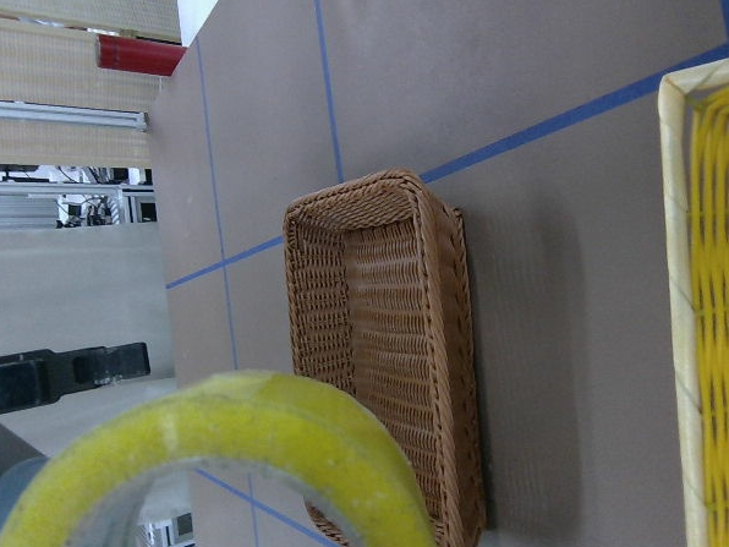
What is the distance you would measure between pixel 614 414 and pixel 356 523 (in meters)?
0.31

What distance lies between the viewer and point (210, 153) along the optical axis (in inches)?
38.48

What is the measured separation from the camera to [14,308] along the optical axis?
1624 millimetres

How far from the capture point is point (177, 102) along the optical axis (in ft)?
3.66

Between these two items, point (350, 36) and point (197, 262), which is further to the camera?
point (197, 262)

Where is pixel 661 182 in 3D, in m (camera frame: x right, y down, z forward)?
(0.176, -0.054, 0.338)

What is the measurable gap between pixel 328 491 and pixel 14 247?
1.86 meters

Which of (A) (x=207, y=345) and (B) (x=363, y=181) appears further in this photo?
(A) (x=207, y=345)

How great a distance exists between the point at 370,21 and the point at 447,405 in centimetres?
38.5

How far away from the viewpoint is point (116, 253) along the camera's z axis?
5.921 ft

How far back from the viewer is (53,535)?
11.2 cm

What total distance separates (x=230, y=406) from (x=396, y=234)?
42.6 centimetres

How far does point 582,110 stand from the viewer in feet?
1.24

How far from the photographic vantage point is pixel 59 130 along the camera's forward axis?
1705mm

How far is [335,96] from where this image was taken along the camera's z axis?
630 millimetres

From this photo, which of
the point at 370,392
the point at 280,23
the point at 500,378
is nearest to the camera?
the point at 500,378

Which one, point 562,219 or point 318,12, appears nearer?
point 562,219

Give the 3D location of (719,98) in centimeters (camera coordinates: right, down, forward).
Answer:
(16.0, -7.9, 25.7)

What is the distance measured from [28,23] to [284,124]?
1.29 m

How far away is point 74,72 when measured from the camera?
1655 millimetres

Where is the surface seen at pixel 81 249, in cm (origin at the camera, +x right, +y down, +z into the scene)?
(-88.5, -7.6, 175.2)

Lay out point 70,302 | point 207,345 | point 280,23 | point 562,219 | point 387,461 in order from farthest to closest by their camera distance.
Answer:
1. point 70,302
2. point 207,345
3. point 280,23
4. point 562,219
5. point 387,461

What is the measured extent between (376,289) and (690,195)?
1.114 ft
